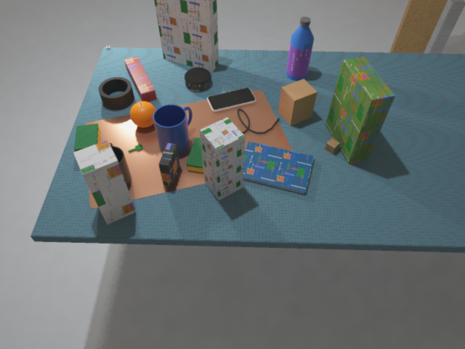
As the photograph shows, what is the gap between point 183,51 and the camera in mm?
1276

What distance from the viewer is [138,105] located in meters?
1.091

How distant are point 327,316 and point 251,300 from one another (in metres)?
0.300

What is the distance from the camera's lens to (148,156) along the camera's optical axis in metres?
1.067

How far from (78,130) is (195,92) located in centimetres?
36.8

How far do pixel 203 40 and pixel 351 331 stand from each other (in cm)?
118.6

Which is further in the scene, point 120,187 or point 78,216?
point 78,216

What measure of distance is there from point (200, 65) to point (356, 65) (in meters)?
0.535

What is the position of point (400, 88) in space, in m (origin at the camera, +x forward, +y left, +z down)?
(1.246, -0.538, -0.275)

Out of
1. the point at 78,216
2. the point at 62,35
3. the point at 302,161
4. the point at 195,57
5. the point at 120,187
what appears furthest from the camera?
the point at 62,35

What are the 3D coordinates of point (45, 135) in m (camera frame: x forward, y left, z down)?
(2.108, 1.012, -0.210)

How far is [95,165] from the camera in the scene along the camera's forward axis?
79.3 cm

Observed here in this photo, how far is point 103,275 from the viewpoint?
1.621 m

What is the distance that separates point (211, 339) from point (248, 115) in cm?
86.4

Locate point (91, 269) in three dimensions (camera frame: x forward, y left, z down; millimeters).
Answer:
(1639, 594, 399)

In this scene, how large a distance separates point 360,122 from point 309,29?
0.371 metres

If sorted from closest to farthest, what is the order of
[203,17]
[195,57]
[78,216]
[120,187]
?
[120,187]
[78,216]
[203,17]
[195,57]

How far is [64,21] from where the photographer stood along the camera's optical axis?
2791mm

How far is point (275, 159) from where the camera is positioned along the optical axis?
1047 mm

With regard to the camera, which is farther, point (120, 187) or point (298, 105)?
point (298, 105)

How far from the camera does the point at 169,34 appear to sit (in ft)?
4.085

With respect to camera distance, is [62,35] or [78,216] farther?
[62,35]

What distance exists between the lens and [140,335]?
147.7 centimetres
